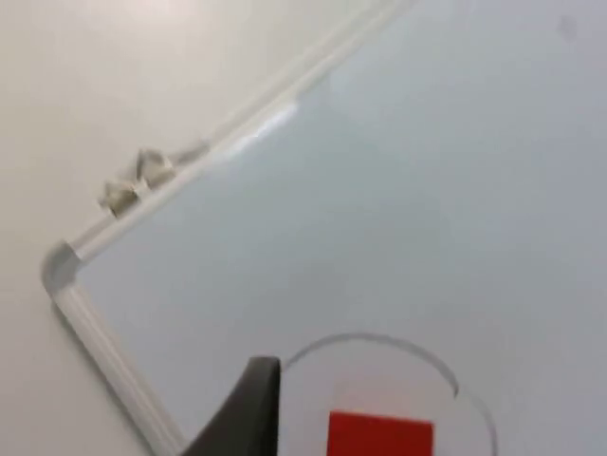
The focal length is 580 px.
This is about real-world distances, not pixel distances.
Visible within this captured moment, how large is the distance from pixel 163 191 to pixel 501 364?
0.218 metres

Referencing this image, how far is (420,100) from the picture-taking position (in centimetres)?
35.3

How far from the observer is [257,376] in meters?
0.104

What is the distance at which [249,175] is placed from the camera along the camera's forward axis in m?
0.348

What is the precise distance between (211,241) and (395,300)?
11.2 cm

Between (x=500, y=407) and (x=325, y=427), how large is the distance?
95 mm

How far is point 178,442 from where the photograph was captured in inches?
12.34

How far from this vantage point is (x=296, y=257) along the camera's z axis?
1.103ft

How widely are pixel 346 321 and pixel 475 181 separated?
0.112 m

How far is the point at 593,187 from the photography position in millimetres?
339

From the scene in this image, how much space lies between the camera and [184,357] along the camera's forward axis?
0.325 m

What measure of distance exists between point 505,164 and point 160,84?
0.712 feet

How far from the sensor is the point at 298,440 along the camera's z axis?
31.3cm

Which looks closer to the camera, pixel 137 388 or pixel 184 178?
pixel 137 388

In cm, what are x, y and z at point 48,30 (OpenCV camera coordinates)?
(-16.3, -13.8, 37.6)

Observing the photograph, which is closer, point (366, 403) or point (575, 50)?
point (366, 403)

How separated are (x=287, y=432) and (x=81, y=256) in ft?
0.511

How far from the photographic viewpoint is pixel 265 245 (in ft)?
1.110

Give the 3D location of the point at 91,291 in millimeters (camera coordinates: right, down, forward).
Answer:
(-121, 27, 334)

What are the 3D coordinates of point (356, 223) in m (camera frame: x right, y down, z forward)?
(0.032, -0.012, 0.340)
